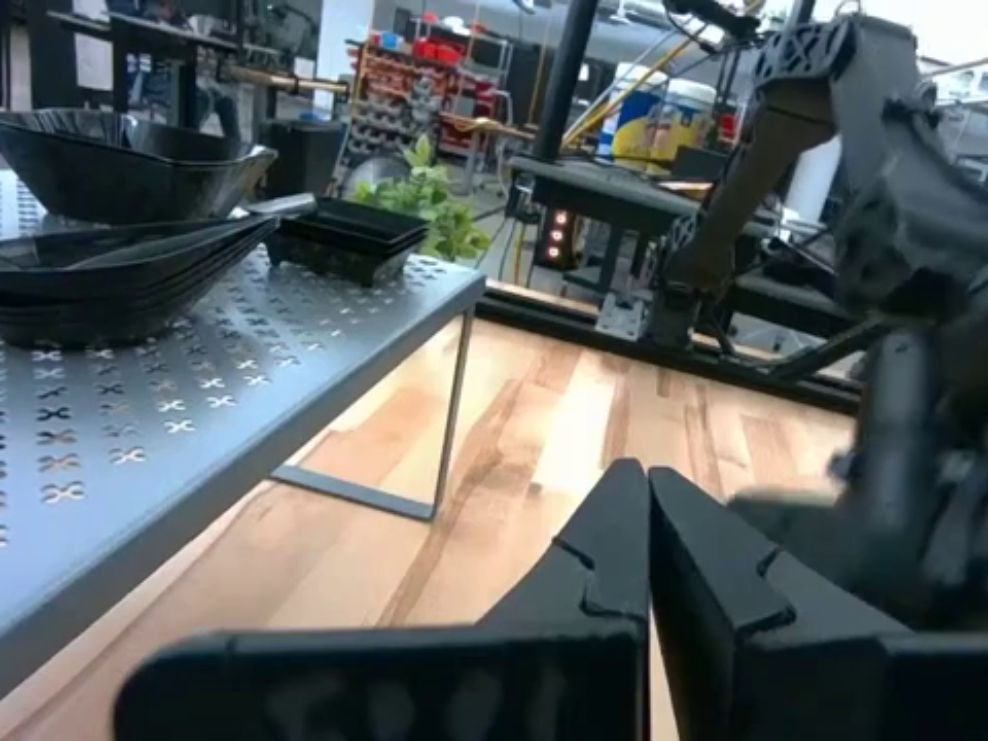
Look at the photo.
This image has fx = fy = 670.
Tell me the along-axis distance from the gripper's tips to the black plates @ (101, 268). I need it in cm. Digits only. 8.6
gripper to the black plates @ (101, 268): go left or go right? left
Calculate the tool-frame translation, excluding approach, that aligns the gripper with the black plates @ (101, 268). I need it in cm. left 14.7, up 2.1
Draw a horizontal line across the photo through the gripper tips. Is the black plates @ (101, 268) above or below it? above
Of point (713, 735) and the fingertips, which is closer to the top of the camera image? the fingertips
